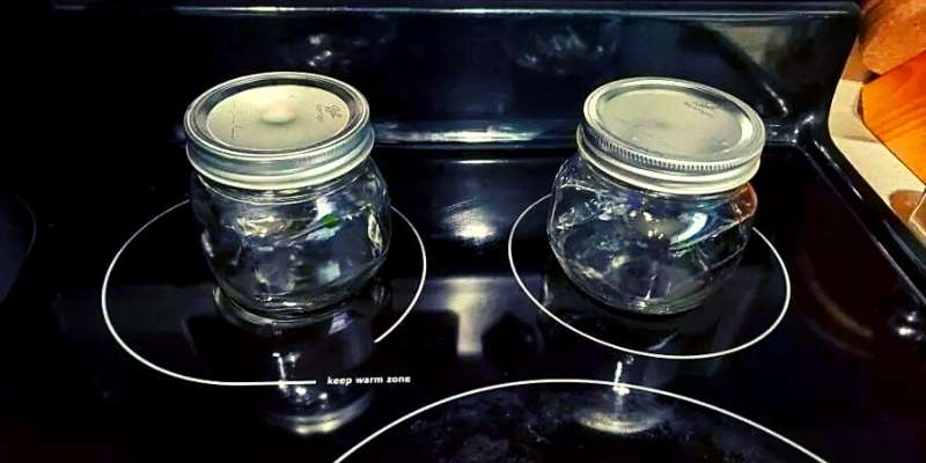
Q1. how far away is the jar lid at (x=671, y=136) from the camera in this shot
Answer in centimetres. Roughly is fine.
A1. 57 cm

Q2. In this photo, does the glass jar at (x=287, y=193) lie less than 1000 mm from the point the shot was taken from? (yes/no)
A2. yes

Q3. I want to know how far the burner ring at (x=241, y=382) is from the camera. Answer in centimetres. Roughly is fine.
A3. 55 cm

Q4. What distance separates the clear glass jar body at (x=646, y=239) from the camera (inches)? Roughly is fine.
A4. 24 in

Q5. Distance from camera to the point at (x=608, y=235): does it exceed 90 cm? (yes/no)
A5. no

